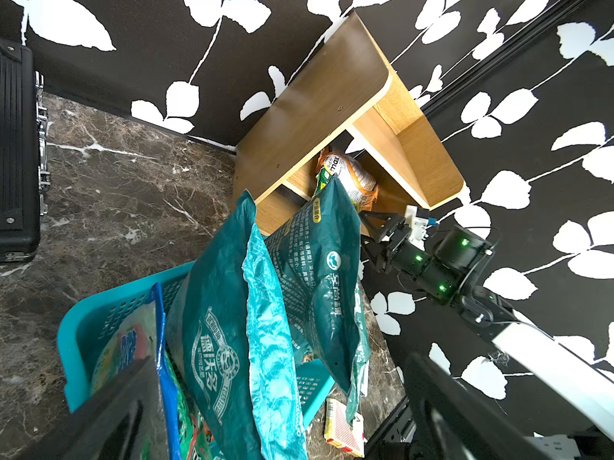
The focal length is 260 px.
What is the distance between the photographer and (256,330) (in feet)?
0.575

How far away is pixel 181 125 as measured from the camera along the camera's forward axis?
0.574m

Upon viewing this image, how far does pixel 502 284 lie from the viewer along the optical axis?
0.766 meters

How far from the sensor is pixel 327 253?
26.8 centimetres

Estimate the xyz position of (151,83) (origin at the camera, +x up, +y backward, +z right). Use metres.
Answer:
(0.266, -0.466, -0.302)

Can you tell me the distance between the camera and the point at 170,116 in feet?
1.775

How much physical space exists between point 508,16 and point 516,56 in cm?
12.4

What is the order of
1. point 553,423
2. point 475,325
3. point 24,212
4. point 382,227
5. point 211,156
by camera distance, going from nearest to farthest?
point 24,212
point 475,325
point 382,227
point 211,156
point 553,423

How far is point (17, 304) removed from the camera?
26.1 cm

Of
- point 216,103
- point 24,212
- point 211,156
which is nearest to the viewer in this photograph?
point 24,212

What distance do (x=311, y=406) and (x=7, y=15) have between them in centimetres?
67.3

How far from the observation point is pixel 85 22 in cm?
35.1

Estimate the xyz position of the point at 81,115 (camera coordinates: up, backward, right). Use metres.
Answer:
(0.185, -0.404, -0.389)

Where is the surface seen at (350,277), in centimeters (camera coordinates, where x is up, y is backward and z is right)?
(-4.2, -25.5, 4.1)

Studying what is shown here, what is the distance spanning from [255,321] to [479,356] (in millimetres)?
855

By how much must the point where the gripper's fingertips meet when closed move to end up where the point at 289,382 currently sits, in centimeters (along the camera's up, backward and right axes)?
(-5.4, -9.0, -0.4)

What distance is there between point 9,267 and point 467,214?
3.241ft

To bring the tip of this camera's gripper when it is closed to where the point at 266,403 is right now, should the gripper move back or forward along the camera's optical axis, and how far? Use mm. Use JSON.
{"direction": "forward", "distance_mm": 71}

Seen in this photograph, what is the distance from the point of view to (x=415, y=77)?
29.12 inches

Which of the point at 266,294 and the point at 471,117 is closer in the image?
the point at 266,294

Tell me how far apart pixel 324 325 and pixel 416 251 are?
328mm

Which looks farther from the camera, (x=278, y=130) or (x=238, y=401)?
(x=278, y=130)

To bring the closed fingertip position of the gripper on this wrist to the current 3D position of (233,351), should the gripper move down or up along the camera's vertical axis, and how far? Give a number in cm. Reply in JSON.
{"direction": "down", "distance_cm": 3.0}

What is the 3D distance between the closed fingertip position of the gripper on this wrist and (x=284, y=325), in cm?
10.3

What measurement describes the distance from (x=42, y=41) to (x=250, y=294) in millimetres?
509

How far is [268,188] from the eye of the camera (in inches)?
18.40
